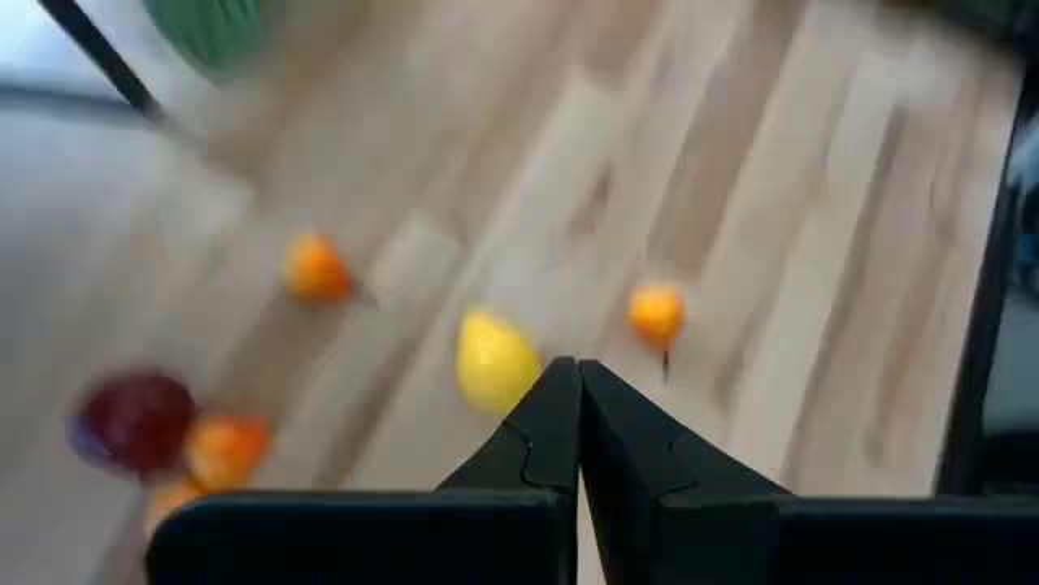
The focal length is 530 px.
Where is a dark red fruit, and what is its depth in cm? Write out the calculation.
Location: (135, 416)
Edge pixels: (118, 465), (151, 370)
Size in the image = √((151 − 118)² + (465 − 370)²) = 101 px
Actual size ≈ 4.3 cm
Distance = focal length × actual size ÷ size in the image = 530 × 4.3 ÷ 101 = 22.6 cm
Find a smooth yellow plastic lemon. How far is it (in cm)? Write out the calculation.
Location: (499, 363)
Edge pixels: (466, 398), (514, 327)
Size in the image = √((514 − 466)² + (398 − 327)²) = 86 px
Actual size ≈ 4.5 cm
Distance = focal length × actual size ÷ size in the image = 530 × 4.5 ÷ 86 = 27.7 cm
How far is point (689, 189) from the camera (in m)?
0.35
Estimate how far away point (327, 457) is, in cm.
27.4
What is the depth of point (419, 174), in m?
0.32
